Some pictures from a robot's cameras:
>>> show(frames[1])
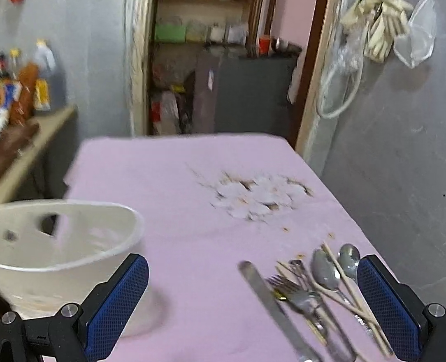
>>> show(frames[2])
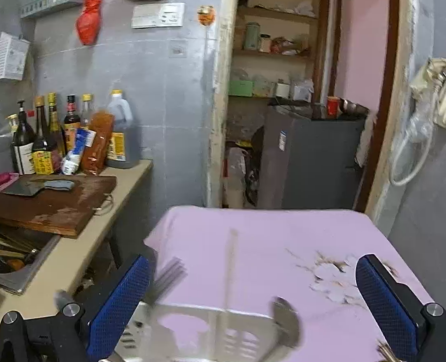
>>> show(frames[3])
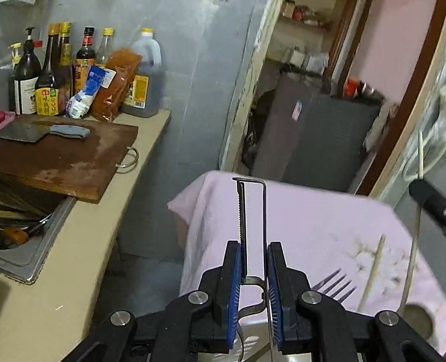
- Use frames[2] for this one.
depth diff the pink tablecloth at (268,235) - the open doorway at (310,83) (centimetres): -139.1
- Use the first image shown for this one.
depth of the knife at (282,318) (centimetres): 24.7
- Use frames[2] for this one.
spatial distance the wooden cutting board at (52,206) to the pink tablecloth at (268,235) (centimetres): 50.4
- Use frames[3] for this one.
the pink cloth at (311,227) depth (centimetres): 45.7
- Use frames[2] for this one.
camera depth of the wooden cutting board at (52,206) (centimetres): 49.7
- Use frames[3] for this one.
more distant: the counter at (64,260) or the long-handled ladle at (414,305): counter
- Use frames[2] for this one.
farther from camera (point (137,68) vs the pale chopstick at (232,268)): point (137,68)
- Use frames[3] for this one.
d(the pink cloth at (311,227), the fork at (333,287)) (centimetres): 13.6
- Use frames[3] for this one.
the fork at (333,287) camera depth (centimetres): 34.6
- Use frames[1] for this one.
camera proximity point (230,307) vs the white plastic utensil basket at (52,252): white plastic utensil basket at (52,252)
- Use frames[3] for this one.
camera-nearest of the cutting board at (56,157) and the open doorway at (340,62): cutting board
